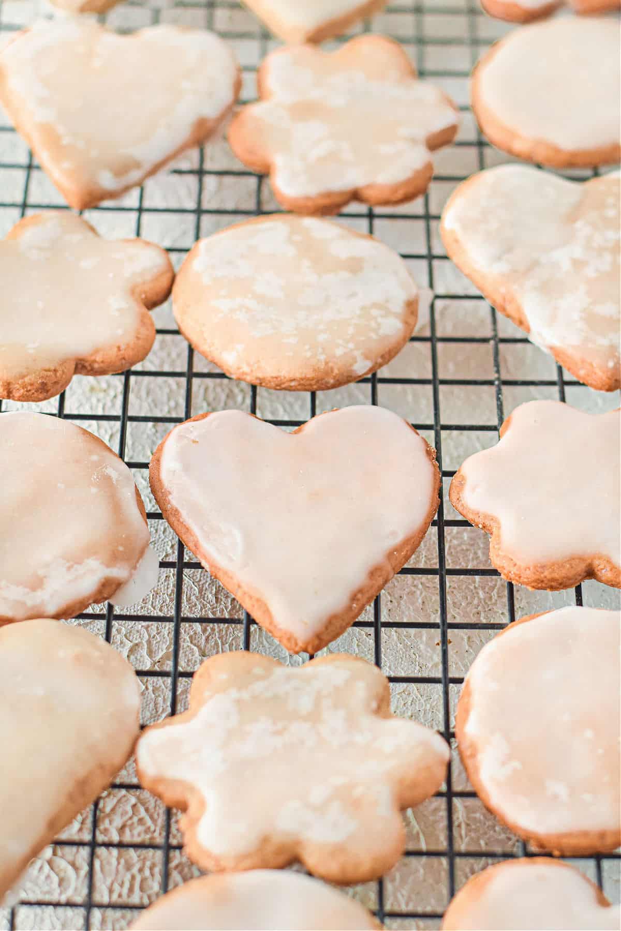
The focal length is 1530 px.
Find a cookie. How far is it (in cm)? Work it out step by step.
Position in the image: (292, 765)
Opposite edges: (136, 751), (440, 782)
Span in pixels = √((440 − 136)² + (782 − 751)²) = 306 px
Actual span ≈ 6.9 cm
Distance from the camera = focal length × actual span ÷ span in pixels = 1530 × 6.9 ÷ 306 = 34.5 cm
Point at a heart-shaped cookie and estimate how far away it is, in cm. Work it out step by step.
Position in the image: (298, 512)
Opposite edges: (156, 495), (426, 526)
Span in pixels = √((426 − 156)² + (526 − 495)²) = 272 px
Actual span ≈ 6.7 cm
Distance from the camera = focal length × actual span ÷ span in pixels = 1530 × 6.7 ÷ 272 = 37.7 cm
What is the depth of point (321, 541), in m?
0.369
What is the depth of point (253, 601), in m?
0.365
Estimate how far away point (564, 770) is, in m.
0.345
